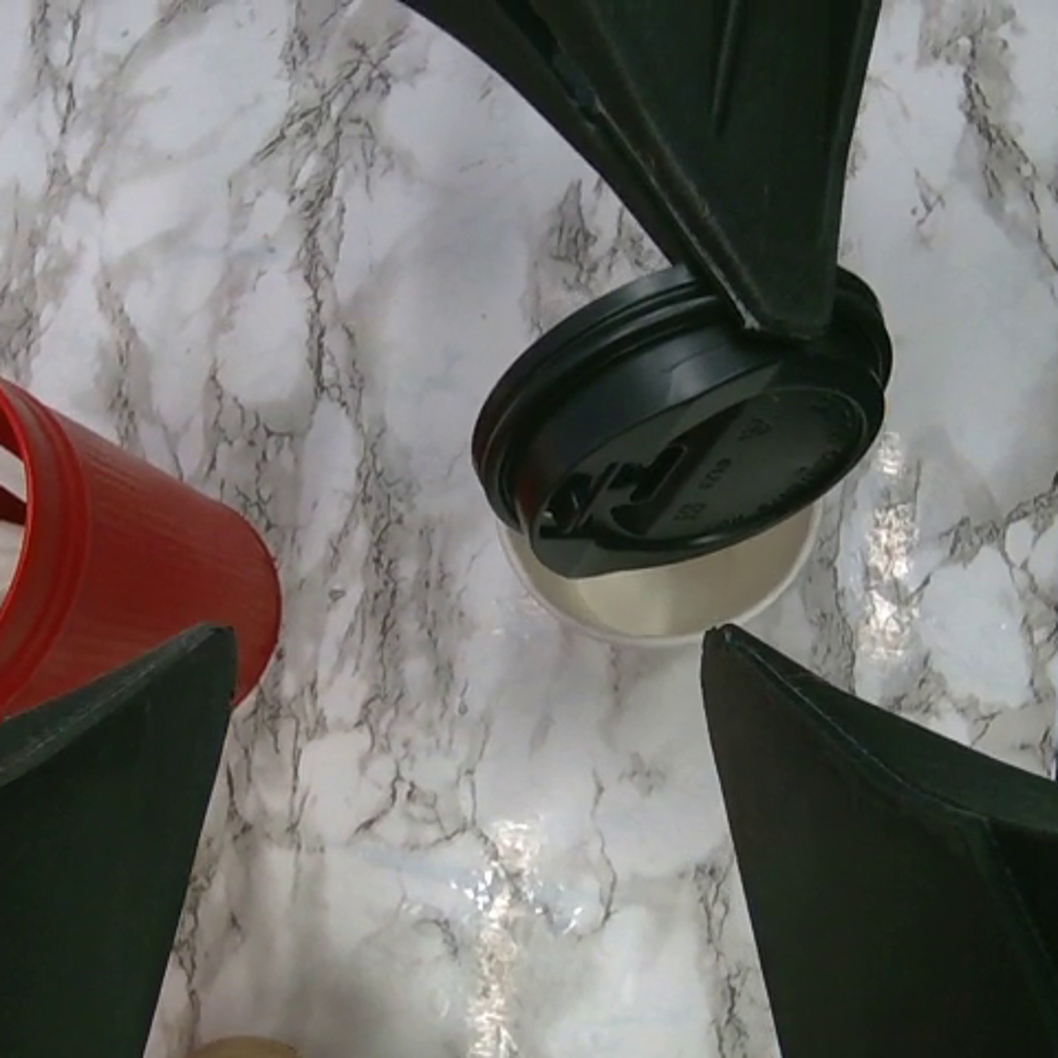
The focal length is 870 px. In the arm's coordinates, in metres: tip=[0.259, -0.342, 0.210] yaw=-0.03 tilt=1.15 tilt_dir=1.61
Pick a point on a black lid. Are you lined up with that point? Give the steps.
Black lid: at (655, 435)
Going straight down, the gripper lands at: (566, 721)
Gap right in the image ≈ 0.034 m
Gap up in the image ≈ 0.037 m
Image right, in the arm's axes = (cos(yaw), sin(yaw)) = (cos(-0.03), sin(-0.03)) = (1.000, -0.030)
Image up, in the arm's axes = (-sin(yaw), cos(yaw)) = (0.030, 1.000)
Move = gap right · image right + gap up · image up = 0.034 · (1.000, -0.030) + 0.037 · (0.030, 1.000) = (0.035, 0.036) m
New position = tip + move = (0.259, -0.342) + (0.035, 0.036) = (0.294, -0.306) m
Distance to move = √(0.035² + 0.036²) = 0.050 m
Lined up (within 0.02 m)? 0.050 ≥ 0.02, so no
